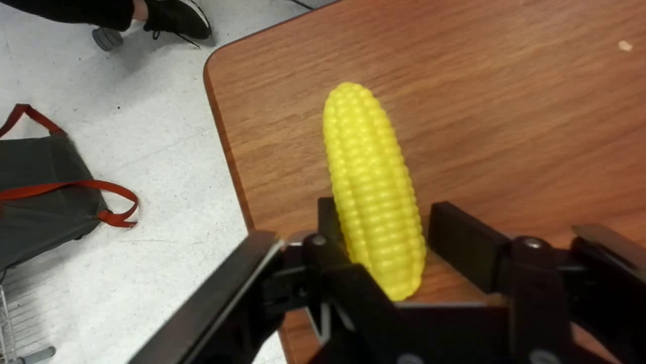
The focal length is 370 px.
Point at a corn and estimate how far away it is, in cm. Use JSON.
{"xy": [373, 192], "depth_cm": 15.3}
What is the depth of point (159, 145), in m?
0.933
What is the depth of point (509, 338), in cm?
7.5
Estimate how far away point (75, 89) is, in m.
0.967
